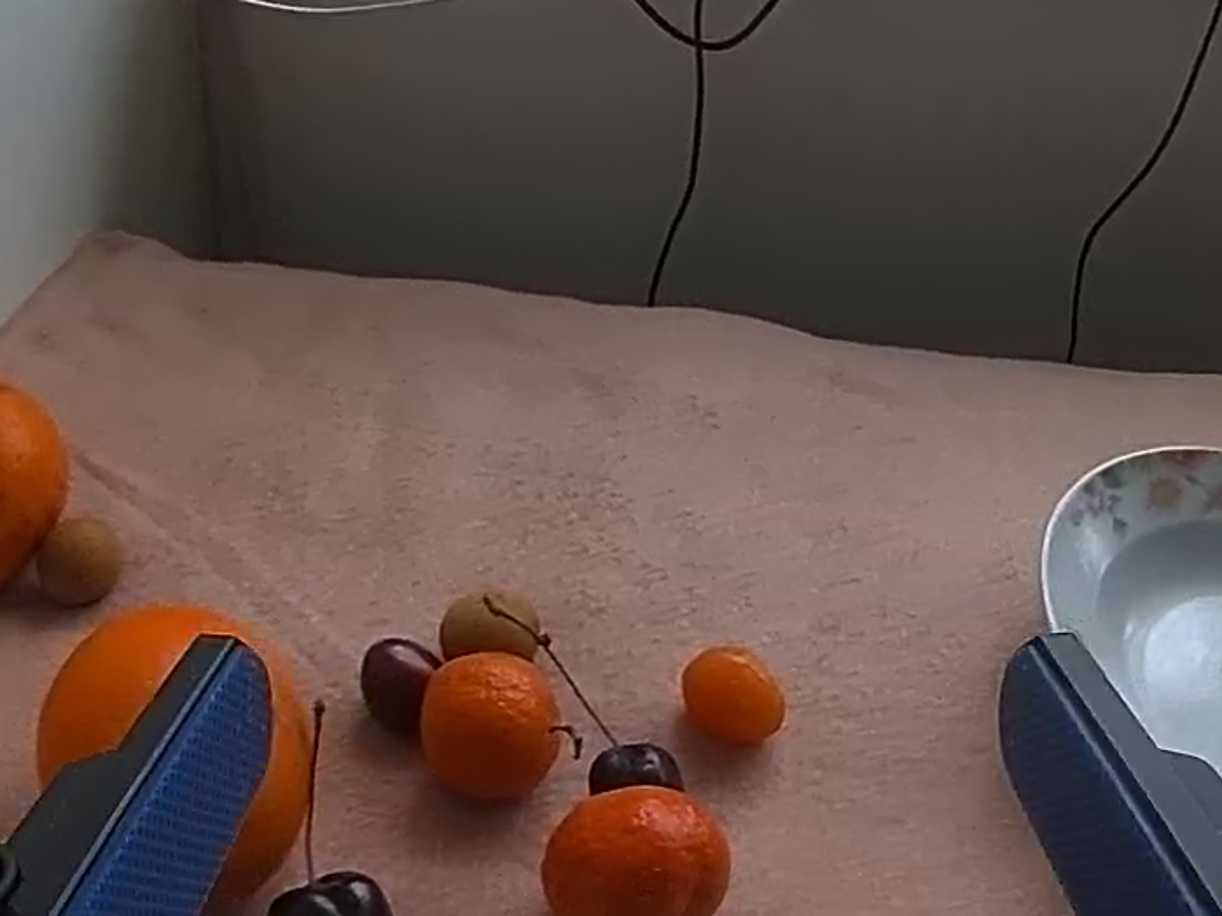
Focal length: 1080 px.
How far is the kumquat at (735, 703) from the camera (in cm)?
28.9
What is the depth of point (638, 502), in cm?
35.0
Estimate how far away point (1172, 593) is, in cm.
32.4
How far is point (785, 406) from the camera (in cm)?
40.1
